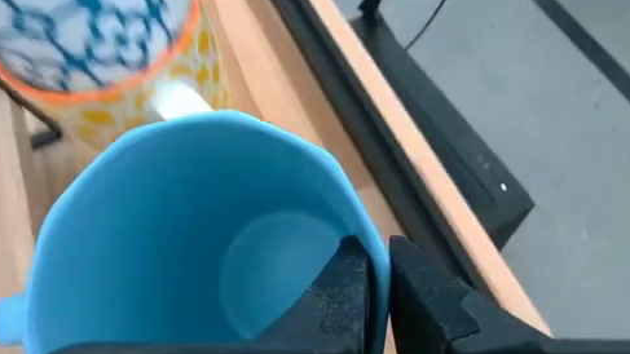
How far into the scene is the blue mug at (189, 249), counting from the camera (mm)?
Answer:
Maybe 163 millimeters.
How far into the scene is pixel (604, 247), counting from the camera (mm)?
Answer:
Maybe 1044 millimeters.
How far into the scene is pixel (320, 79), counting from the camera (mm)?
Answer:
Maybe 287 millimeters.
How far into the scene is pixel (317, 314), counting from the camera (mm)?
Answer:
Maybe 65 millimeters.
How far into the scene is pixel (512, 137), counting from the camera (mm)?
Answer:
Maybe 1208 millimeters.
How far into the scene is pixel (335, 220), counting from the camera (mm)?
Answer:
Maybe 156 millimeters.
